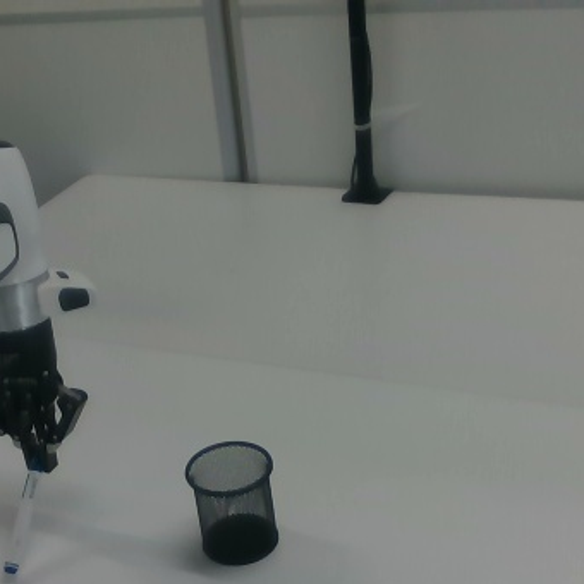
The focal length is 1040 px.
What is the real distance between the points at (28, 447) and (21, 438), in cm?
1.4
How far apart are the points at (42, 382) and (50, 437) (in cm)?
6.9
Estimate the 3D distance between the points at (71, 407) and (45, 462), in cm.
8.7
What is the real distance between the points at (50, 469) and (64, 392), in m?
0.104
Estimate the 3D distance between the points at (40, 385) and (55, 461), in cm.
9.7
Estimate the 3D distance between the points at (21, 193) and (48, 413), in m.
0.245
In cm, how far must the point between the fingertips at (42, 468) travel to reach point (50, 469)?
1.6
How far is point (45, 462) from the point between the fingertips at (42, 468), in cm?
2.2
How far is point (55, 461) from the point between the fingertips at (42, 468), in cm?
2.5
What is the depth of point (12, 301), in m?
1.020
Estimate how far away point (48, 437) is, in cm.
112.2
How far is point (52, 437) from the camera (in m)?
1.113
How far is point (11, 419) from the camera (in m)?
1.117
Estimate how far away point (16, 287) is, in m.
1.016
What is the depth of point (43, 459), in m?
1.134
